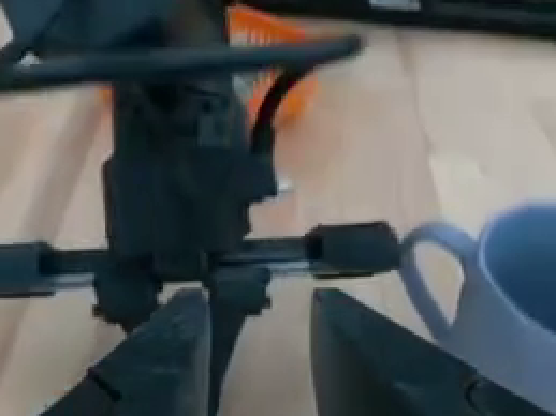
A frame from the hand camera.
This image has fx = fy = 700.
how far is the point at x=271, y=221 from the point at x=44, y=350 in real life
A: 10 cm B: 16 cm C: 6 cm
B
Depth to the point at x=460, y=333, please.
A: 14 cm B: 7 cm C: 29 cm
C
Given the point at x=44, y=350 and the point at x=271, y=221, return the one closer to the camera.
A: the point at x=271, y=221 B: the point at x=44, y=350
B
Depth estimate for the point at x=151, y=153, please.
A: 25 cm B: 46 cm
A
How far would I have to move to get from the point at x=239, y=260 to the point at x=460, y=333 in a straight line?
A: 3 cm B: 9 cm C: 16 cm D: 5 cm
B
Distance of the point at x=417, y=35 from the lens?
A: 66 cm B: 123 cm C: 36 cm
A
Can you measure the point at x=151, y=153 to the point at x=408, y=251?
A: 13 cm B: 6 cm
A
